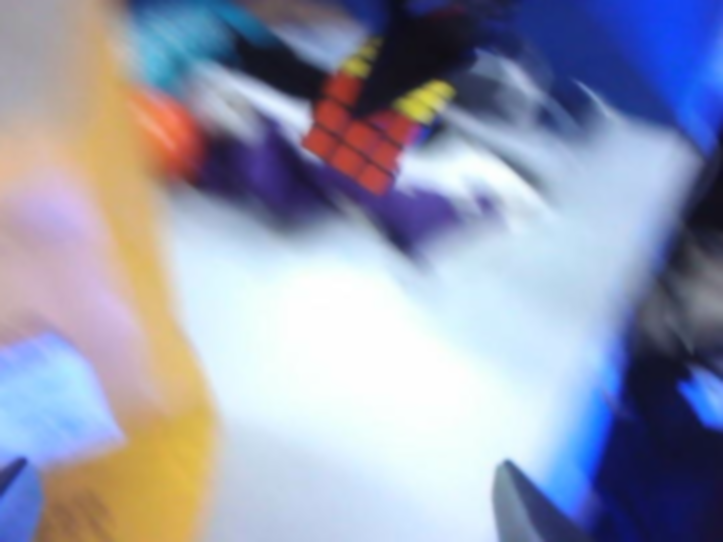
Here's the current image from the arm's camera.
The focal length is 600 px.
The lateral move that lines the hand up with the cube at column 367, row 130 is 3.2cm right.
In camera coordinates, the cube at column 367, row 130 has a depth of 32.0cm.
